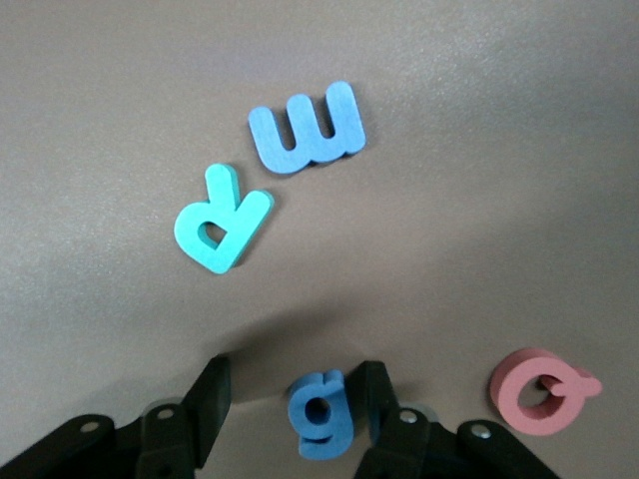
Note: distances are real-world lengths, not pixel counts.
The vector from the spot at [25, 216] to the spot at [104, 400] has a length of 79 millimetres.
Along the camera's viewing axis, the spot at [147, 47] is 134 millimetres out.
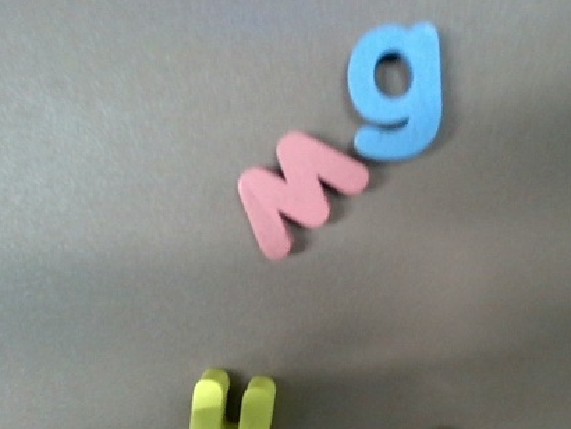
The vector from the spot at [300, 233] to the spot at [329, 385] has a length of 47 millimetres.
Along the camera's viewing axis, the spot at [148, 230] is 161 millimetres out.
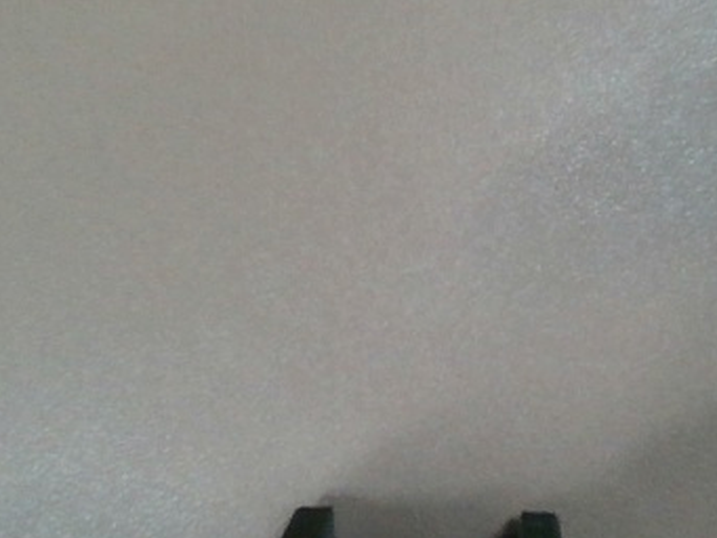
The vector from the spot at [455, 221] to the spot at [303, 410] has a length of 49 millimetres.
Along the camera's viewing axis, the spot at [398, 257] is 166 millimetres out.
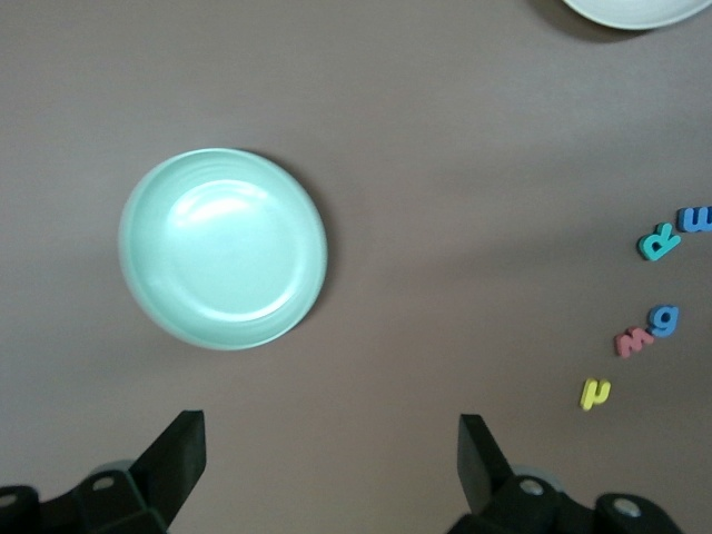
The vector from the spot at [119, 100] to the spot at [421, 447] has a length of 487 millimetres.
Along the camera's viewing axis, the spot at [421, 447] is 498 millimetres out.
